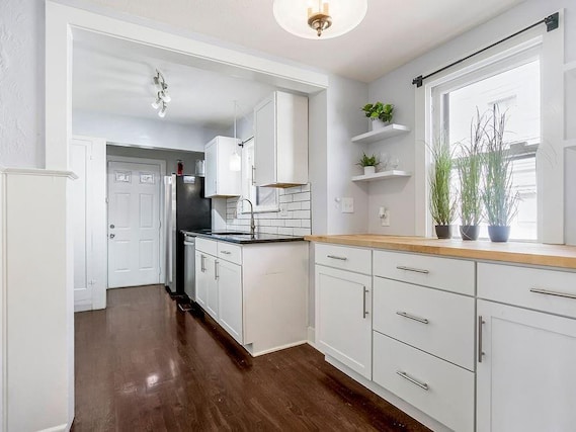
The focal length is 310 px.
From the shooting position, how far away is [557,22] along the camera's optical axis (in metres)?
1.60

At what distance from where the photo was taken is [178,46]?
2.09 m

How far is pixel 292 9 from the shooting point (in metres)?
1.35

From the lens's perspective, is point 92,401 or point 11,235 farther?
point 92,401

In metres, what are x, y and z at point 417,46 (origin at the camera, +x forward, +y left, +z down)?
(2.27, -0.95, -1.24)

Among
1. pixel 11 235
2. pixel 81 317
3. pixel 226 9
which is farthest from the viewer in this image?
pixel 81 317

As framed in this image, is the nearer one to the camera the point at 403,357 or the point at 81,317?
the point at 403,357

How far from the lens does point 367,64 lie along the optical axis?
2550 mm

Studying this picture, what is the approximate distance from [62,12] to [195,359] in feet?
7.73

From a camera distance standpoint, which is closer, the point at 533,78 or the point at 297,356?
the point at 533,78

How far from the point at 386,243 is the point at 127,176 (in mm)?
4694

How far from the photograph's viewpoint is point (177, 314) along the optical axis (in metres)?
3.59

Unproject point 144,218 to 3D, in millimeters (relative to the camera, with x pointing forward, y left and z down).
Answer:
(5254, 2345, 34)

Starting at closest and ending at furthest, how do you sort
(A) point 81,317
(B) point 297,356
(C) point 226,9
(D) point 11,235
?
(D) point 11,235, (C) point 226,9, (B) point 297,356, (A) point 81,317

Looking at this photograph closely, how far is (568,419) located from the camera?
41.5 inches

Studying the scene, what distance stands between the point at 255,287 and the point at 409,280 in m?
1.30

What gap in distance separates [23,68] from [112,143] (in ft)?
8.61

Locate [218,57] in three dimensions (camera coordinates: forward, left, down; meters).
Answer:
(2.22, 0.49, -1.11)

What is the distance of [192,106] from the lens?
385 centimetres

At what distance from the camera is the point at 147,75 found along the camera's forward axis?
3.02 m

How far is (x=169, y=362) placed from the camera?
7.82 feet

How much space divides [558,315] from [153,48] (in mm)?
2504

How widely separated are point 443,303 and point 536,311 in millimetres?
374
